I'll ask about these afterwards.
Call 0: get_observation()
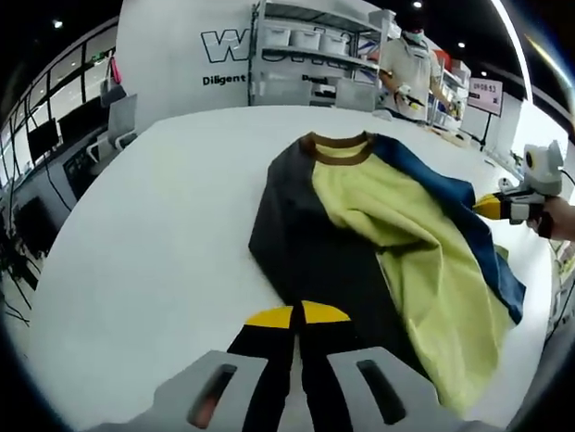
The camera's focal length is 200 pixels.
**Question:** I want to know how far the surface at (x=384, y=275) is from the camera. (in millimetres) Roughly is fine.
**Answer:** 143

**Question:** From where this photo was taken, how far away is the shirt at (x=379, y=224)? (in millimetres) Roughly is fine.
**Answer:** 163

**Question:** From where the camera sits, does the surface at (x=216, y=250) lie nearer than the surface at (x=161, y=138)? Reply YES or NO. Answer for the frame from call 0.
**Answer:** YES.

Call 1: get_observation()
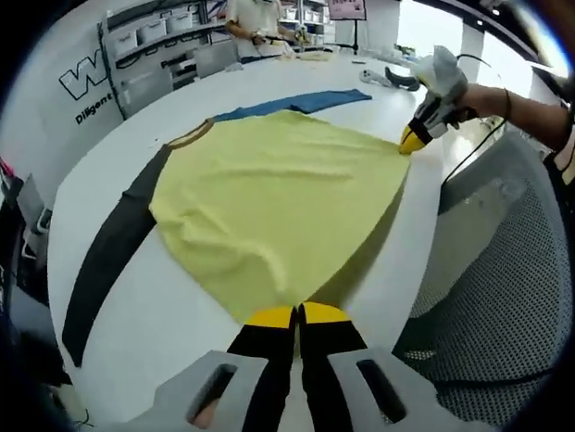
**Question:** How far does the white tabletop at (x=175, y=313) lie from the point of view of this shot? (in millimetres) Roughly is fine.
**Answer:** 157

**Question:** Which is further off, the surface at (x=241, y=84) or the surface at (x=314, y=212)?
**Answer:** surface at (x=241, y=84)

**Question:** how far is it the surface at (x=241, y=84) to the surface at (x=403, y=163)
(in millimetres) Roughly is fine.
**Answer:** 634

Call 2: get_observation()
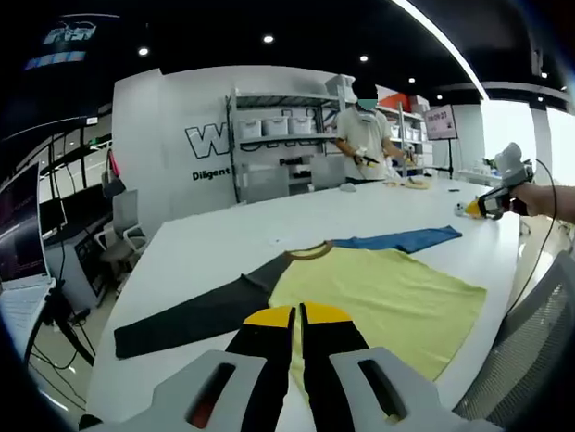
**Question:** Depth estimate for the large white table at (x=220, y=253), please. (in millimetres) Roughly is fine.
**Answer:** 544

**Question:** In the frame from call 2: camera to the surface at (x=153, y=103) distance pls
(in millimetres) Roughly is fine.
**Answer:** 1836

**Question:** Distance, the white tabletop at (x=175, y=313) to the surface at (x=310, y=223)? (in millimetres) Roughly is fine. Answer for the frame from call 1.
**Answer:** 174

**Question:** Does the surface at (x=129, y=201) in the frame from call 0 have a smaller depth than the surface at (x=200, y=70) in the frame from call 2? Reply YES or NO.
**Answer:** YES.

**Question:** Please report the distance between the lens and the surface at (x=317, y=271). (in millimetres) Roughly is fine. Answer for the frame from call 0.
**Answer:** 133

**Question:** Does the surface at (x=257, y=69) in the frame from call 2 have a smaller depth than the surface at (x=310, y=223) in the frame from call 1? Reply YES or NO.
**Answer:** NO.

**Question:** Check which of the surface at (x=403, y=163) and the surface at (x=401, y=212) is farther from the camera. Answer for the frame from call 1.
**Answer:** surface at (x=403, y=163)

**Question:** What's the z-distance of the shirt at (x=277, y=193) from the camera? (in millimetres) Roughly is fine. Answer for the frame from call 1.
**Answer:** 241

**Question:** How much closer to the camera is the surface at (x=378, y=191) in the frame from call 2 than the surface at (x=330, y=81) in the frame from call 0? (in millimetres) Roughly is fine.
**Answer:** 1093

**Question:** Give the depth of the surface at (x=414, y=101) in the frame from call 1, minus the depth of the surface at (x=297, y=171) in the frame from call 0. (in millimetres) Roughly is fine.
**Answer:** 255

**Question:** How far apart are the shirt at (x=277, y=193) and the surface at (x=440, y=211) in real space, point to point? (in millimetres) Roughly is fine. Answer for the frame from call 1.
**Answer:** 226

